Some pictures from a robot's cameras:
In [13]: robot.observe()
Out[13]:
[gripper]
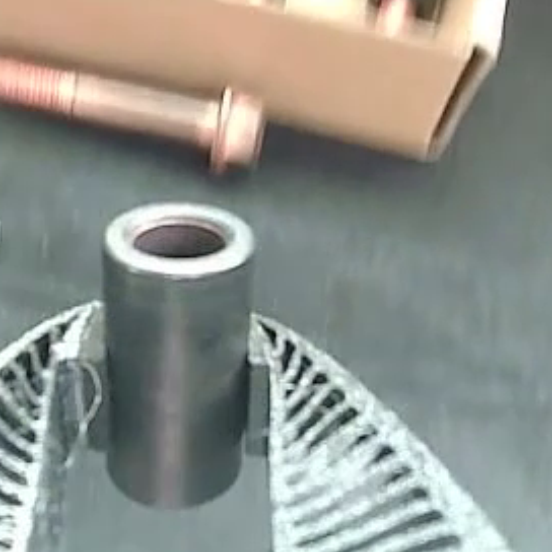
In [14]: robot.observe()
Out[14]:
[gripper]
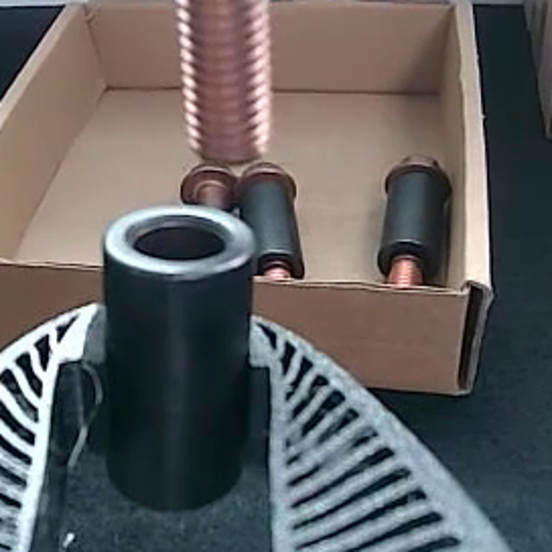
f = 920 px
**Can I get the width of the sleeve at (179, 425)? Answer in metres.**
0.018 metres

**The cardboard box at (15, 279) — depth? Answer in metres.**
0.244 metres

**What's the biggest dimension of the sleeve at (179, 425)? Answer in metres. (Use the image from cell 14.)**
0.040 metres

